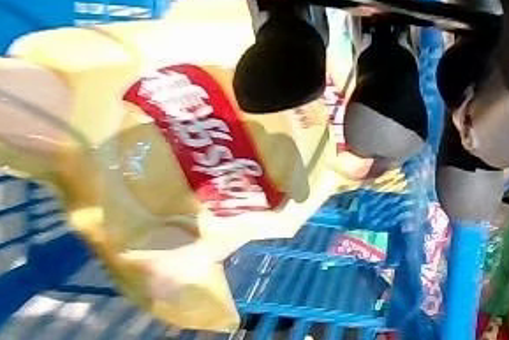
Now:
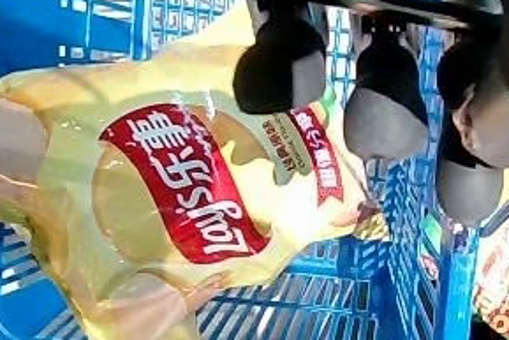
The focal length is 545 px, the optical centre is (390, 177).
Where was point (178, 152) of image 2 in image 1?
moved
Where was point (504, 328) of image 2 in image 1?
hidden
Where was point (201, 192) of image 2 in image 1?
moved
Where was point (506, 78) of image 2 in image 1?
on the gripper
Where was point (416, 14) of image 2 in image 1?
on the gripper
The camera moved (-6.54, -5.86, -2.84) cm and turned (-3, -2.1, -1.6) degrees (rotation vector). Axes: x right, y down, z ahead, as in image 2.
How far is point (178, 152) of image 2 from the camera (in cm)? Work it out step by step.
Match in image 1: it moved, so can't triangulate
Depth by eye: about 20.7 cm
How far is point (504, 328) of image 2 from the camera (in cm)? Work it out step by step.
Match in image 1: hidden, so can't triangulate
Depth by eye: about 62.6 cm
